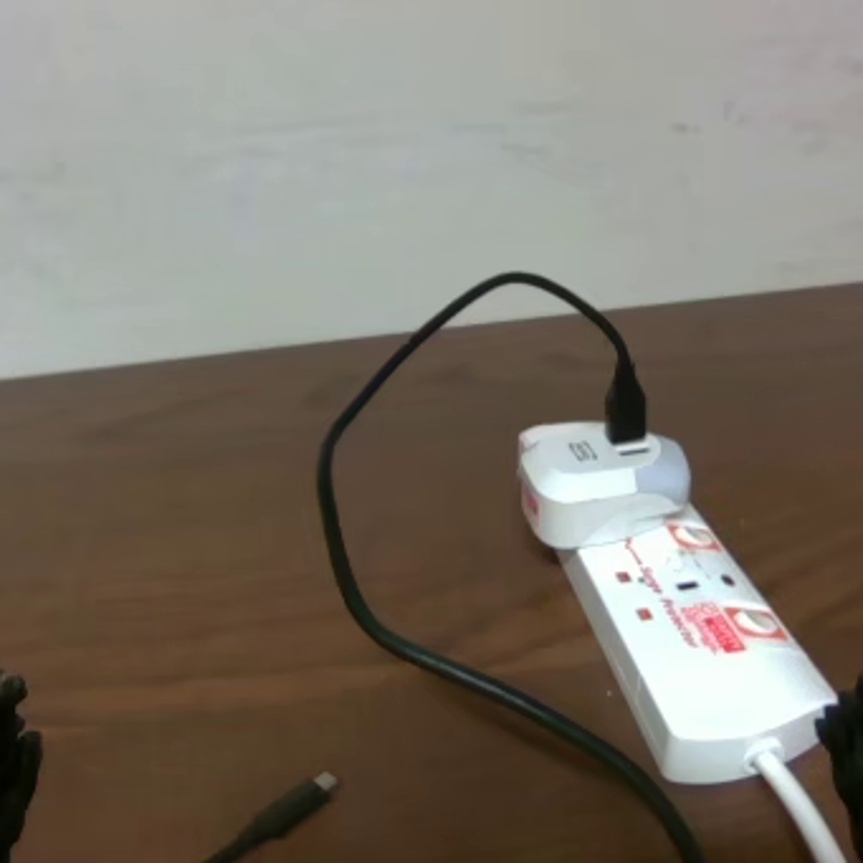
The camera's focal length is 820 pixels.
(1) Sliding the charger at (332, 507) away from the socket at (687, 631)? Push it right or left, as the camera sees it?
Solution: Left.
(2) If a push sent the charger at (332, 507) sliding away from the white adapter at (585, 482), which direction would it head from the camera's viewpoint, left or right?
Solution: Left.
